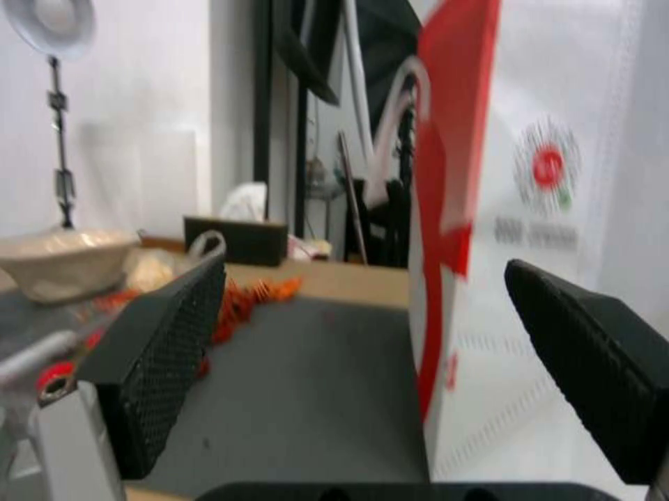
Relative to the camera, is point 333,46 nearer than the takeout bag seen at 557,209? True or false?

False.

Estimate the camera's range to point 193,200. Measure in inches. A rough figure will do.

Roughly 34 inches from the viewpoint.

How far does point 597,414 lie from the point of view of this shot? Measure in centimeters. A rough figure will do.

The camera is 8 centimeters from point 597,414.

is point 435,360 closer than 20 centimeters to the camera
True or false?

False.

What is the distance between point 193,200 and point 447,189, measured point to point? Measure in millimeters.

Around 766 millimeters.

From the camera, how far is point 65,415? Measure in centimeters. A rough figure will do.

Depth: 6 centimeters.

